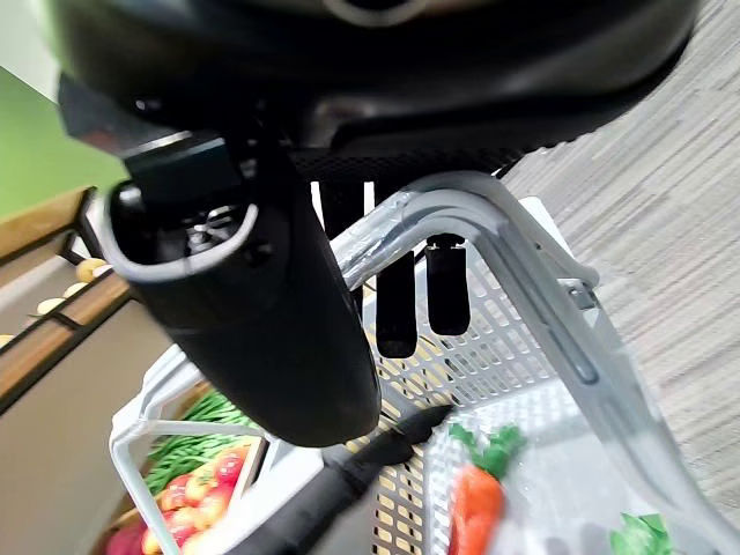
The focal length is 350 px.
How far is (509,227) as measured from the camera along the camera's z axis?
86mm

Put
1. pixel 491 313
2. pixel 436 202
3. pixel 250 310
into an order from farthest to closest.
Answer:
1. pixel 491 313
2. pixel 436 202
3. pixel 250 310

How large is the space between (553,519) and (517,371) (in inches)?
5.25

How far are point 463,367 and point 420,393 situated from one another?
60mm

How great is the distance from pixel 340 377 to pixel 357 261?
0.03 metres

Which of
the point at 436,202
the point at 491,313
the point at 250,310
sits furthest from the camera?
the point at 491,313

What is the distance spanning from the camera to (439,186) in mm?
82

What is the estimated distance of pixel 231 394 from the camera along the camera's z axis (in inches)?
2.89

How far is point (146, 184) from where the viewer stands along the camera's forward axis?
0.174ft

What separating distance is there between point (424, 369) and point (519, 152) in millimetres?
348

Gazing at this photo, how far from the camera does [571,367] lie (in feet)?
0.31

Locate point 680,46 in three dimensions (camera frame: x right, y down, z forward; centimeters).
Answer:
(4.7, -3.6, 5.1)

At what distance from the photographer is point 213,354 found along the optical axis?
64 millimetres

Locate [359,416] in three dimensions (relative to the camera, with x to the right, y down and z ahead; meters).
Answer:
(-0.002, 0.030, 0.083)

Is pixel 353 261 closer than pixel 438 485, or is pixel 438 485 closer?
pixel 353 261

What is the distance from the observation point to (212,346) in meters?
0.06

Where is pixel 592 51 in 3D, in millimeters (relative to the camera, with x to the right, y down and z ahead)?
(29, -31, 45)

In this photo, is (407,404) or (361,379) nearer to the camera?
(361,379)

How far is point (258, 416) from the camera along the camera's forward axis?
0.08 m

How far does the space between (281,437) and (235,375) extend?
23 millimetres

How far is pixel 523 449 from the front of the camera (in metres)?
0.35

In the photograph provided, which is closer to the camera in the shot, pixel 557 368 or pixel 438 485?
pixel 557 368

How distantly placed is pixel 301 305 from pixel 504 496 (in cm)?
37.6
